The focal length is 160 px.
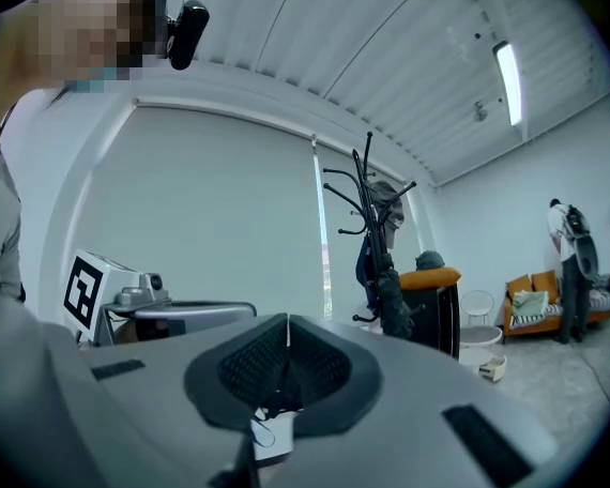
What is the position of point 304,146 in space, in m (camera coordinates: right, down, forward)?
(0.005, -0.963, 1.437)

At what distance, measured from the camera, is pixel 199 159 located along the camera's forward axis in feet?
3.080

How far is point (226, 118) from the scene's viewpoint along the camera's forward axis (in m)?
1.095

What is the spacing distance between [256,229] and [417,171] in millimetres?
2740

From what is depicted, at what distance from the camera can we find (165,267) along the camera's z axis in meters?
0.734

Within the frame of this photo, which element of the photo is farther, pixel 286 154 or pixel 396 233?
pixel 396 233

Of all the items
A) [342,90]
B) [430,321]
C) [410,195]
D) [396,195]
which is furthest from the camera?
[410,195]

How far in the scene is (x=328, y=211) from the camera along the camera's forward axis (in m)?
1.355

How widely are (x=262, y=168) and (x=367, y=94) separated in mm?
1368

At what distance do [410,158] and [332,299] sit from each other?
246.5cm

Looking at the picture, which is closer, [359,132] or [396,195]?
[396,195]

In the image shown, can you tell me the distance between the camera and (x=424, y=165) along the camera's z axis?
235.8cm

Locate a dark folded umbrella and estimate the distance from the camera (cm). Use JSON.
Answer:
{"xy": [389, 286], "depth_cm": 45.0}

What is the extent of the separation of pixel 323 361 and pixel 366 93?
81.30 inches

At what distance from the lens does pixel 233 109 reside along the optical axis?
106.3cm

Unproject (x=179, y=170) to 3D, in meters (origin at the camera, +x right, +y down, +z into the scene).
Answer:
(-0.853, -0.498, 0.858)

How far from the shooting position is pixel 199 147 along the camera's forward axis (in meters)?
0.953

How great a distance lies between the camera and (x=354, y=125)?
1.545 meters
